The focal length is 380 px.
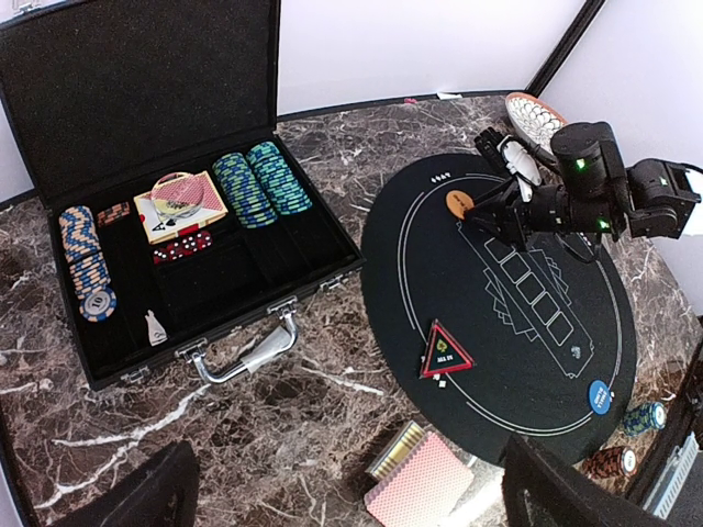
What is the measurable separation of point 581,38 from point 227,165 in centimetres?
88.8

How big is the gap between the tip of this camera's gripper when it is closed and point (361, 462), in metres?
0.26

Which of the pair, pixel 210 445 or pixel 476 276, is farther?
pixel 476 276

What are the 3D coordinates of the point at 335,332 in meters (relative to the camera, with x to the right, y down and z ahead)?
(-0.007, 0.068, 0.380)

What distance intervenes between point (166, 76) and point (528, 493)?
1.380 feet

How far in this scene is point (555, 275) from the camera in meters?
0.50

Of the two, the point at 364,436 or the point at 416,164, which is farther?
the point at 416,164

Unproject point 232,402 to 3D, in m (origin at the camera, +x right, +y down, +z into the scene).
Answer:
(-0.101, 0.126, 0.321)

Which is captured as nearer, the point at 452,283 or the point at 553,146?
the point at 553,146

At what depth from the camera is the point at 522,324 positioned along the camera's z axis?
439 millimetres

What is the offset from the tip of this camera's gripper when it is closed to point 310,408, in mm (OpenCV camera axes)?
(-32, 81, 244)

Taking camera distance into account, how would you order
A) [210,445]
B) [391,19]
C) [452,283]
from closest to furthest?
[210,445] < [452,283] < [391,19]

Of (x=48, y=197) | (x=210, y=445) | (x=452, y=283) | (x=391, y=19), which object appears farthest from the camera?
(x=391, y=19)

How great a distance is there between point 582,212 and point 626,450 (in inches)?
11.54

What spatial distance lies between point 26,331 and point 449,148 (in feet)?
2.07

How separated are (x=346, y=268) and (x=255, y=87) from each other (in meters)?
0.24

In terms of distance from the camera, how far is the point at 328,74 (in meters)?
0.52

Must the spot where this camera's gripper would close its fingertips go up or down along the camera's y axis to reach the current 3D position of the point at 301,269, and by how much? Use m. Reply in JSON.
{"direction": "up", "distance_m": 0.049}

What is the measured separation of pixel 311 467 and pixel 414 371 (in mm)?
143

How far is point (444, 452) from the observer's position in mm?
307

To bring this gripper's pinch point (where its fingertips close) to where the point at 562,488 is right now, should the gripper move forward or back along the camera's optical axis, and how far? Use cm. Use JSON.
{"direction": "back", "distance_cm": 3.2}

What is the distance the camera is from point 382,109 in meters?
0.59

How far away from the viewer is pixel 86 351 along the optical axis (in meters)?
0.28

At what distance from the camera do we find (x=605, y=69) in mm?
662

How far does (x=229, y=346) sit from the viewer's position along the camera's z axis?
34.6cm

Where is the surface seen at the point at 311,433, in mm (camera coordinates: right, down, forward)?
(-28, 155, 325)

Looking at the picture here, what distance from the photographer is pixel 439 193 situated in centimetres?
51.4
